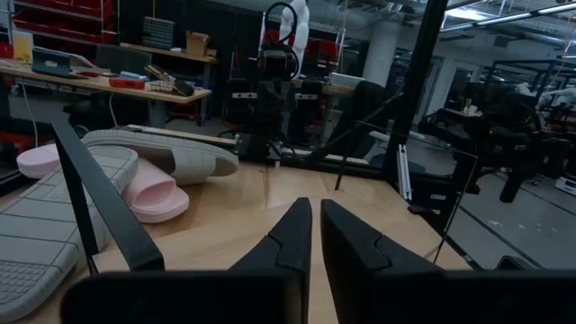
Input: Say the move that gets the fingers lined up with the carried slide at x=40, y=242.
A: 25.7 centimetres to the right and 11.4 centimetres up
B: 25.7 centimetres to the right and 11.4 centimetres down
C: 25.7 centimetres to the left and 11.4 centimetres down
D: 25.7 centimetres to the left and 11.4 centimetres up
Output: C
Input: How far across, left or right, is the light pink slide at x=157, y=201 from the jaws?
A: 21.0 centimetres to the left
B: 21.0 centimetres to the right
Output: A
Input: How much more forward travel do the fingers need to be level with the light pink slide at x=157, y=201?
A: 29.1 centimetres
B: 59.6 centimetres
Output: A
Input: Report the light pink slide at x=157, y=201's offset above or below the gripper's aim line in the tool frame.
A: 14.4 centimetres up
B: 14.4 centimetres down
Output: B
